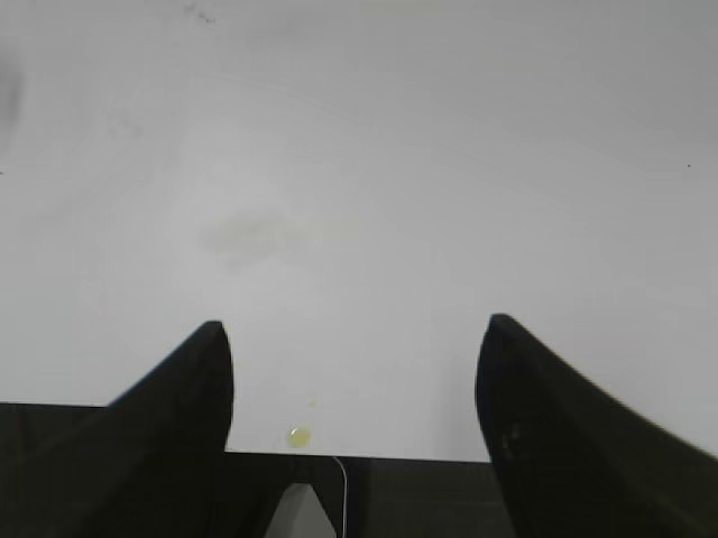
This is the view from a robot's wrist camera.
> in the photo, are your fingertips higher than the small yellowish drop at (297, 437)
Yes
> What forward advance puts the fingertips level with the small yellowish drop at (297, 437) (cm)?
About 17.2 centimeters
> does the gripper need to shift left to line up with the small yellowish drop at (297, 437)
Yes
